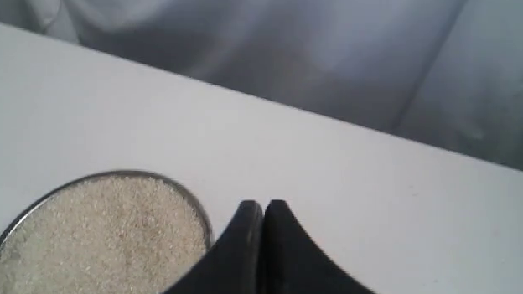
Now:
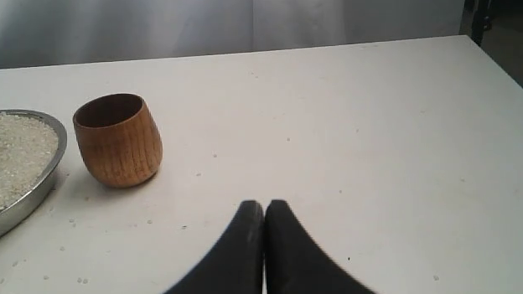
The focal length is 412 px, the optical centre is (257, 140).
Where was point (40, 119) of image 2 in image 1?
[193, 204]
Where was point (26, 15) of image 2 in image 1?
out of view
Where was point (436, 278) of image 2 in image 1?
out of view
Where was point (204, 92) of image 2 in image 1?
[356, 198]
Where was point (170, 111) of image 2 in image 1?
[316, 218]
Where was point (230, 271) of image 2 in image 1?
on the gripper
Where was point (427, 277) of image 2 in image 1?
out of view
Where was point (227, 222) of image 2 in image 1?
out of view
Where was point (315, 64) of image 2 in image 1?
[493, 197]
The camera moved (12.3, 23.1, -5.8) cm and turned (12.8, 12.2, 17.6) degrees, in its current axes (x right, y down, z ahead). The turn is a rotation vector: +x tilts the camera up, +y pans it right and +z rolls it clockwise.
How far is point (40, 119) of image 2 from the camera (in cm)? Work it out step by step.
Match in image 1: (193, 204)
Lens distortion: small
With the camera's turn undone = (193, 204) rotated by (-12.8, -12.2, -17.6) degrees = (133, 342)
Shift in y = 342 - 119 = 223 px
Pixels from centre = 342 - 140 = 202 px
Depth = (focal length * move down - pixels from centre * move ahead) / shift = (412 * 23.1 - 202 * (-5.8)) / 223 = (9517.2 - (-1171.6)) / 223 = 10688.8 / 223 = 47.9 cm
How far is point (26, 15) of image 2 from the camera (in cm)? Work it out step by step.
Match in image 1: out of view, so can't triangulate
Depth by eye: about 85.5 cm
